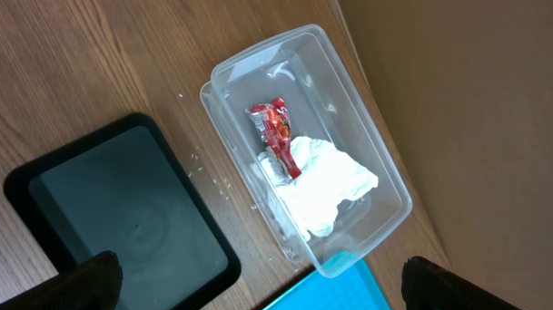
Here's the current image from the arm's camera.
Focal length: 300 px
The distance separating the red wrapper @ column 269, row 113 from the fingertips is 15 in.
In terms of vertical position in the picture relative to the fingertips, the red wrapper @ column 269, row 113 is further up.
